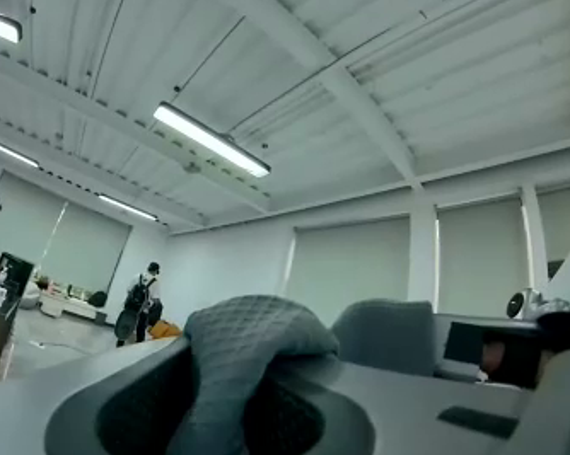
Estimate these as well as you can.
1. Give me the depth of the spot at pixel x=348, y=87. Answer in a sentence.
The range from the camera to the spot at pixel x=348, y=87 is 1.61 m.
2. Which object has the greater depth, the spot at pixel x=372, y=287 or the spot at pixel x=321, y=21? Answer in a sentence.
In terms of distance to the camera, between the spot at pixel x=372, y=287 and the spot at pixel x=321, y=21 the larger belongs to the spot at pixel x=372, y=287.
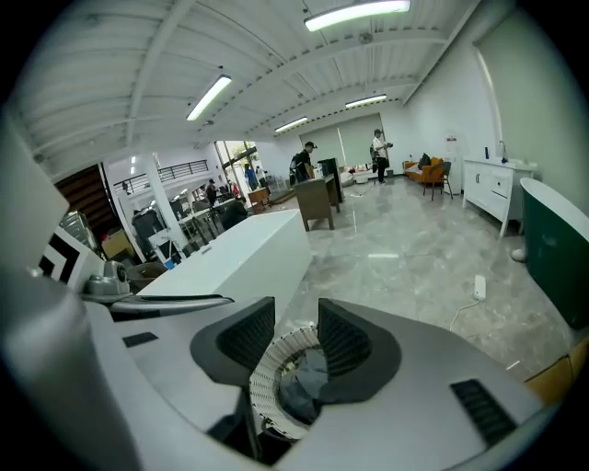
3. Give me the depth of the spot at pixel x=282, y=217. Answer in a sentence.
The range from the camera to the spot at pixel x=282, y=217 is 1.25 m.
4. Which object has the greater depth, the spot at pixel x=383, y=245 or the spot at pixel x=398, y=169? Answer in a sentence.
In terms of distance to the camera, between the spot at pixel x=383, y=245 and the spot at pixel x=398, y=169 the larger belongs to the spot at pixel x=398, y=169.
